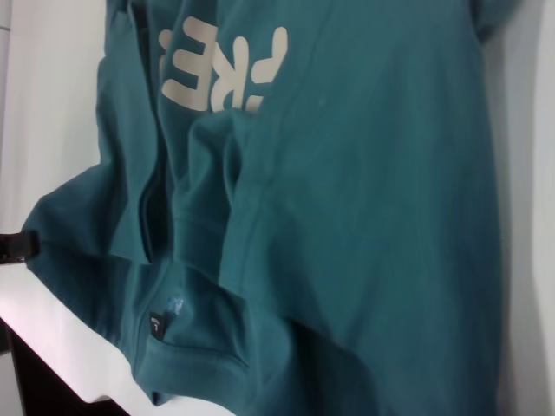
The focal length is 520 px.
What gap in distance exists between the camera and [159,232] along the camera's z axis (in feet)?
1.189

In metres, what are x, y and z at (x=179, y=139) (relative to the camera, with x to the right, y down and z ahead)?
(-0.066, -0.046, 0.338)

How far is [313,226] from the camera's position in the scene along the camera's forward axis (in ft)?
0.798

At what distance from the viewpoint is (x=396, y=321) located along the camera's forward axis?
21.0 centimetres

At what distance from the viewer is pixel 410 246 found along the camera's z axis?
0.206 meters

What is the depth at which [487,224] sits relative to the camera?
0.191 m

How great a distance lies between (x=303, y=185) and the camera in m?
0.248

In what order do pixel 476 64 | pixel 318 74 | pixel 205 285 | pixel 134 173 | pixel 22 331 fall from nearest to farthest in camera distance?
1. pixel 476 64
2. pixel 318 74
3. pixel 205 285
4. pixel 134 173
5. pixel 22 331

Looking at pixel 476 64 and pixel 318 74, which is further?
pixel 318 74

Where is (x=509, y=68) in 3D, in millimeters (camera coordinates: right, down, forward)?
(82, -52, 191)

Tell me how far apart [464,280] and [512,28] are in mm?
93

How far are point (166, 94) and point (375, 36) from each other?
0.165m

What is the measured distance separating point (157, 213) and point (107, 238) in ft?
0.302

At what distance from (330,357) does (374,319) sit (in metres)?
0.033

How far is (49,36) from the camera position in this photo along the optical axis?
64.0 cm

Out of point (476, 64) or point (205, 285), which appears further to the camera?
point (205, 285)

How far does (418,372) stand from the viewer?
20.3 cm

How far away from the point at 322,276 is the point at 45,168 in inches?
19.63

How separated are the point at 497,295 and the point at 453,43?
9.3cm

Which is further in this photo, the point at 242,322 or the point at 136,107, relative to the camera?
the point at 136,107

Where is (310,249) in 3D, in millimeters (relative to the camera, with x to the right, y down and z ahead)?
(13, 18, 244)

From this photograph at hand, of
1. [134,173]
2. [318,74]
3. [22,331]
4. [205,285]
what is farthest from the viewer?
[22,331]

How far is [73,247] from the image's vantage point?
433 mm
